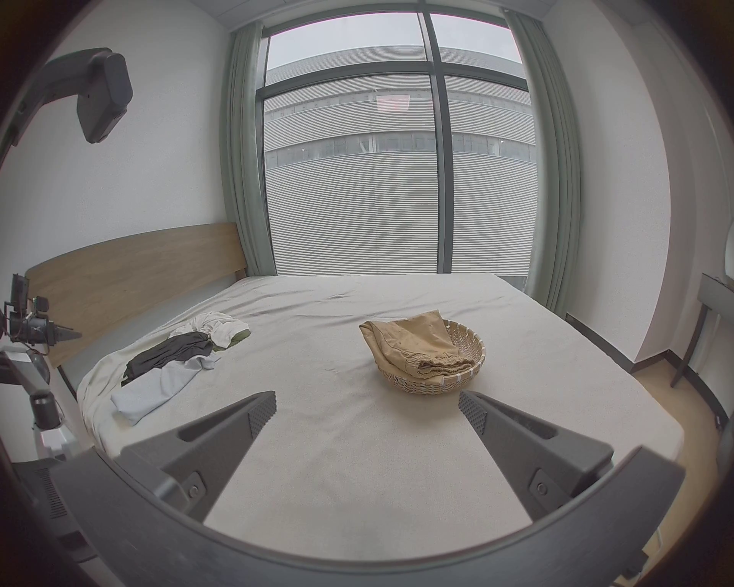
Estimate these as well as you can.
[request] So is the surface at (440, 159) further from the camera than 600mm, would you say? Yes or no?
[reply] Yes.
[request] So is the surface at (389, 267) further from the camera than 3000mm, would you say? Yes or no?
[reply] No.
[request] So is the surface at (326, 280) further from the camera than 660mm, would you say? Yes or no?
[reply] Yes.
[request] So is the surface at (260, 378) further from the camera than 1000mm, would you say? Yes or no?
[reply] No.
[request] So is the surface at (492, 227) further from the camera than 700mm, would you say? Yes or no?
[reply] Yes.
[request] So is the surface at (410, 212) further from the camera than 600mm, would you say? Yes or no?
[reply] Yes.
